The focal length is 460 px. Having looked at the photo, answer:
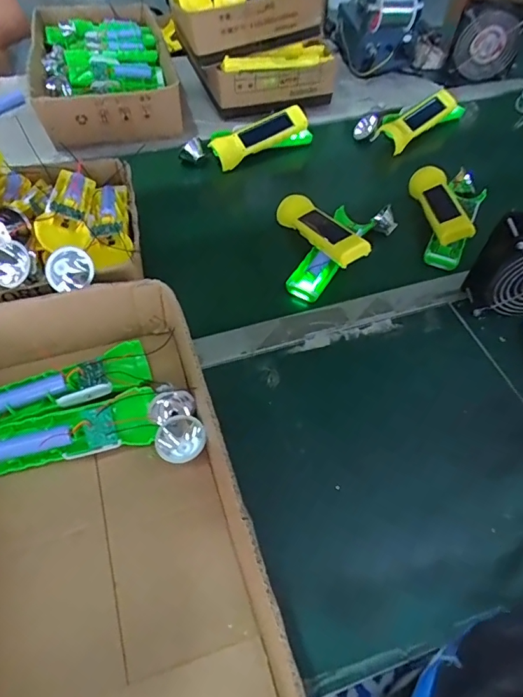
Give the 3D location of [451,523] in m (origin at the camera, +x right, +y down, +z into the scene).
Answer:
(0.173, 0.160, 0.415)

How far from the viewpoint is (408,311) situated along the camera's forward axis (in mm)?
535

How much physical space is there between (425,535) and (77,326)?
1.276 feet

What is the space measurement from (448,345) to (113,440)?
1.212ft

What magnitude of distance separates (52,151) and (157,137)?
0.17 m

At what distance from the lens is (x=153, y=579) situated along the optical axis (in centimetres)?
36.7

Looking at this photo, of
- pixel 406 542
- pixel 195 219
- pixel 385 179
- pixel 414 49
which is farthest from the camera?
pixel 414 49

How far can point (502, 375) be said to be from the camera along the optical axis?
0.49 m

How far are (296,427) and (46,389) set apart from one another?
240mm

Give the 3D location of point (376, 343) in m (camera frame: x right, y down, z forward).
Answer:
(0.130, -0.006, 0.515)

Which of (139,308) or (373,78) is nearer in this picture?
(139,308)

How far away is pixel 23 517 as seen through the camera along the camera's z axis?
39.2 centimetres

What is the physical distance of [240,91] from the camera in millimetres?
753

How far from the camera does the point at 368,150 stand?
2.533ft

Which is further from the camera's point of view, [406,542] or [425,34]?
[425,34]

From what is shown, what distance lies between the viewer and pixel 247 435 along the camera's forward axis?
460 millimetres

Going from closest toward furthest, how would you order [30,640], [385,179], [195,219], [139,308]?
[30,640]
[139,308]
[195,219]
[385,179]

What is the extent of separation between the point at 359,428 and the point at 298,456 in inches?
2.64

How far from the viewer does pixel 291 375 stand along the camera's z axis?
18.77 inches

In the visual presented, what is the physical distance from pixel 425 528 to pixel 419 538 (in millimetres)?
10

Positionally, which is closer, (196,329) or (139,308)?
(139,308)

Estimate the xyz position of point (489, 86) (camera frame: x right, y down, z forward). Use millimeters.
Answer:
(460, -528, 919)

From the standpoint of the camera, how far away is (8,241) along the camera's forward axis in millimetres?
442
